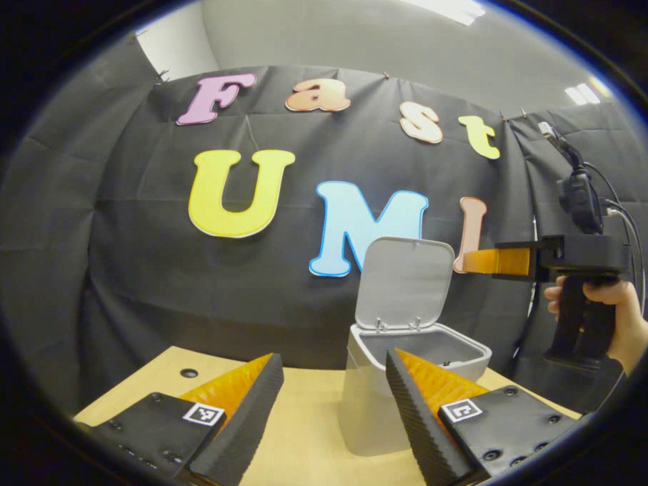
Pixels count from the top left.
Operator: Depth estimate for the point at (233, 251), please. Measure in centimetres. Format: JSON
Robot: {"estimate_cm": 67.8}
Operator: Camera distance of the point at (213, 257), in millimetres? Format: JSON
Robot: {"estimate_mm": 674}
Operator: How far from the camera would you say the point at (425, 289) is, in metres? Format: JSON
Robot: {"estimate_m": 0.455}
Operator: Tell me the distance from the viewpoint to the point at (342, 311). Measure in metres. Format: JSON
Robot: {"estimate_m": 0.695}
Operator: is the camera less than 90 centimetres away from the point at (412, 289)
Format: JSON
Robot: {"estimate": true}
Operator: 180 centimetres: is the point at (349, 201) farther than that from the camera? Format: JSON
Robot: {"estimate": false}
